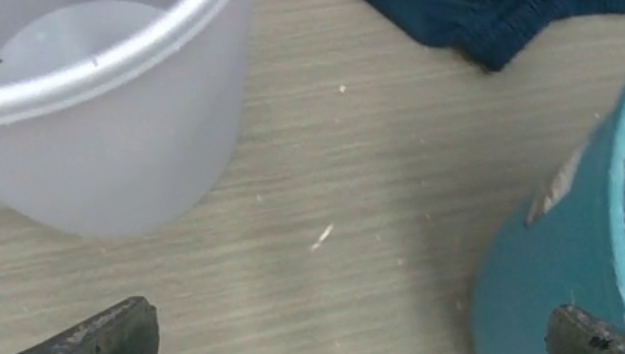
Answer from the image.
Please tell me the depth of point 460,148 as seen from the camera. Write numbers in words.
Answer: Fifty-three centimetres
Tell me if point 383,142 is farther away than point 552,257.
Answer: Yes
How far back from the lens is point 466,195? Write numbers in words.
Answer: Fifty-one centimetres
